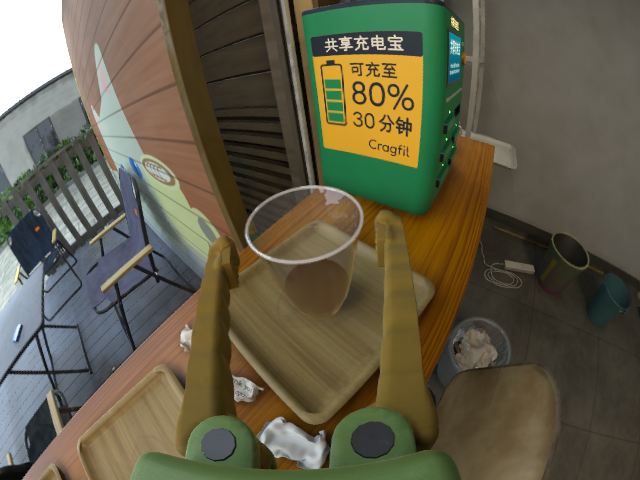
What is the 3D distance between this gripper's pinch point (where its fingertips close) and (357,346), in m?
0.128

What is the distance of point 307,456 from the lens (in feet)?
0.506

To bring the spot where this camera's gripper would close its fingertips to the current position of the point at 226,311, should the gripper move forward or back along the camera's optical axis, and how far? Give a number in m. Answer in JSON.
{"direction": "back", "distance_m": 0.067}

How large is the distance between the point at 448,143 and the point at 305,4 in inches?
12.96

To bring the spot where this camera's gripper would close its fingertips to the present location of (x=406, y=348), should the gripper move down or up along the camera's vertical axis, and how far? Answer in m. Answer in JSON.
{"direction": "down", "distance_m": 0.032}

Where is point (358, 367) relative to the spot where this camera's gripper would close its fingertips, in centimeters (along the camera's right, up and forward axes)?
(4.6, -12.0, 3.8)

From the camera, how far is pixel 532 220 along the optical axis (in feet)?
4.570

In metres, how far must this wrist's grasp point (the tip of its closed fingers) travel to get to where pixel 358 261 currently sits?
0.150

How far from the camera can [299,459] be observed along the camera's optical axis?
0.153 metres

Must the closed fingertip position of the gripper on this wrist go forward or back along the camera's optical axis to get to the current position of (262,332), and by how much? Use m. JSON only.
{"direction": "forward", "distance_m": 0.077}

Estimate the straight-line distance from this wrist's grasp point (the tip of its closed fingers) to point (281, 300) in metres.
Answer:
0.131

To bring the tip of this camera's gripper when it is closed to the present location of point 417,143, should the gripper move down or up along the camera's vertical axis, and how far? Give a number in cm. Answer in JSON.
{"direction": "up", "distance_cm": 12.3}

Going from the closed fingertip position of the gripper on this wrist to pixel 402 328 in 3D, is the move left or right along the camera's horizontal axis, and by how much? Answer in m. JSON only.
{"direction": "right", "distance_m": 0.037}

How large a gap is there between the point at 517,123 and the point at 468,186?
52.88 inches

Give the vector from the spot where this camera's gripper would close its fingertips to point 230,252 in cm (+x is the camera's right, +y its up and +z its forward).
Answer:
(-4.5, -0.9, -2.5)

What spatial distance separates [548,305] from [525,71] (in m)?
1.406

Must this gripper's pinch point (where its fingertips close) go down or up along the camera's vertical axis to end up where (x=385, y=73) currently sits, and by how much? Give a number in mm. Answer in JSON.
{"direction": "up", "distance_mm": 202}

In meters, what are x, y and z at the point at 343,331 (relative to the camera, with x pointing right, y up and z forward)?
(0.024, -0.093, 0.242)

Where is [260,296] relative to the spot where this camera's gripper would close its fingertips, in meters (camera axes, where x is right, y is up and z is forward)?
(-0.060, -0.068, 0.112)

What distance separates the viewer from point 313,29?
0.257 metres
